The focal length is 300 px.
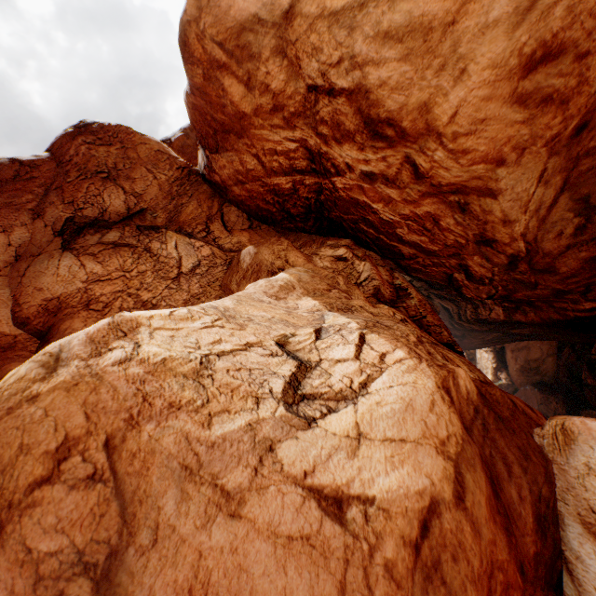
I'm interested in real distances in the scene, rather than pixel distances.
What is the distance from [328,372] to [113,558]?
4233mm

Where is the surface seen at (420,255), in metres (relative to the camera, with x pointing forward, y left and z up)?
(15.20, -6.25, 2.16)

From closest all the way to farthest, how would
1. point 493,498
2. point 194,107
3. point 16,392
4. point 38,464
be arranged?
1. point 38,464
2. point 16,392
3. point 493,498
4. point 194,107

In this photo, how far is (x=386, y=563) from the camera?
407 centimetres

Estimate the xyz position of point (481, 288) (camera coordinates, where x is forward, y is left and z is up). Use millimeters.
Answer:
(14680, -9060, 482)

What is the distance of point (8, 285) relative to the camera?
1433cm

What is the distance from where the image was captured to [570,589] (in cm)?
514

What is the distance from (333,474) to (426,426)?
185 centimetres

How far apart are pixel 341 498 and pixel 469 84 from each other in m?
11.4

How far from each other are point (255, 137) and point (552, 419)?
1487 centimetres

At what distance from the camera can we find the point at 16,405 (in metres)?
4.32

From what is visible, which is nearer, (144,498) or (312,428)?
(144,498)

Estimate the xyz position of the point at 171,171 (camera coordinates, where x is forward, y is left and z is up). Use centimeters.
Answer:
(2011, 852, 852)

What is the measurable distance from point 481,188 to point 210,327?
10630 mm

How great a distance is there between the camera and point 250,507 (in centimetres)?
420

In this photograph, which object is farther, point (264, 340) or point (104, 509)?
point (264, 340)

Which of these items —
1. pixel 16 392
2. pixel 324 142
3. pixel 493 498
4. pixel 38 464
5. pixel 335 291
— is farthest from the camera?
pixel 324 142

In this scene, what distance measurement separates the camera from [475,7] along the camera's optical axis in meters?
8.47

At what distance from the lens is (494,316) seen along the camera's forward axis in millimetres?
16641

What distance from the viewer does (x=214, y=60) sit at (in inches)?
458

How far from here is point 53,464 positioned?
4.07m

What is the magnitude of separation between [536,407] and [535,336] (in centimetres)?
927

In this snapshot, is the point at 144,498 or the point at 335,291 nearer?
the point at 144,498
